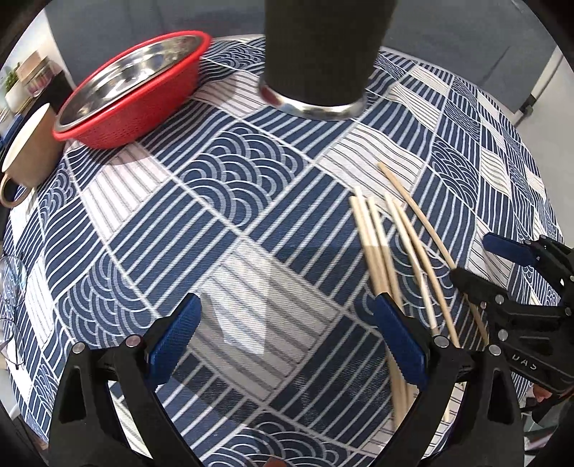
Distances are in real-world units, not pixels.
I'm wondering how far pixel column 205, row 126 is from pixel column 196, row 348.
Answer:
around 17.0 cm
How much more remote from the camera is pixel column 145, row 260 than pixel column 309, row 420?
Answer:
around 2.7 cm
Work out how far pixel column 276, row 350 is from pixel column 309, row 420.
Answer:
around 5.2 cm
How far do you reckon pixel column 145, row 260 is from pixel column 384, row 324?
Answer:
around 14.7 cm
